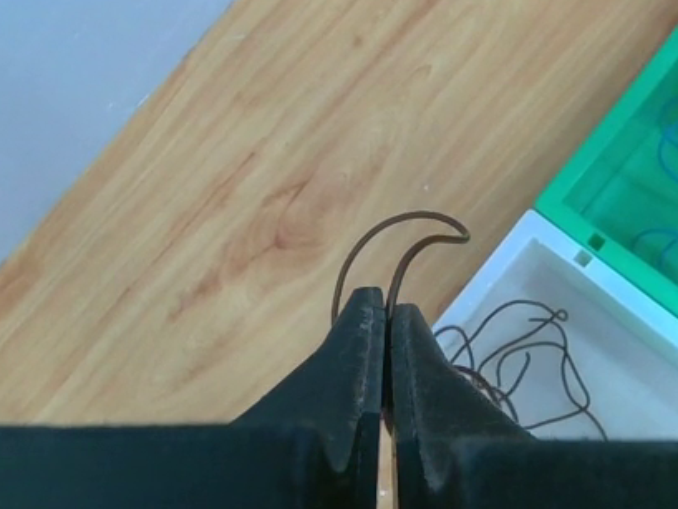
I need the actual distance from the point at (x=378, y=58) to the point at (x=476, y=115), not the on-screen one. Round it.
8cm
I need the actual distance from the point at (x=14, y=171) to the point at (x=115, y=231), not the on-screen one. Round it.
7cm
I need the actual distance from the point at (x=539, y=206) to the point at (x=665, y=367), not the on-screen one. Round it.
12cm
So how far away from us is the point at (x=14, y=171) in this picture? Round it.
48cm
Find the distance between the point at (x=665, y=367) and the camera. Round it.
38cm
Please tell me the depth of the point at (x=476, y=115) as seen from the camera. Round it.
44cm
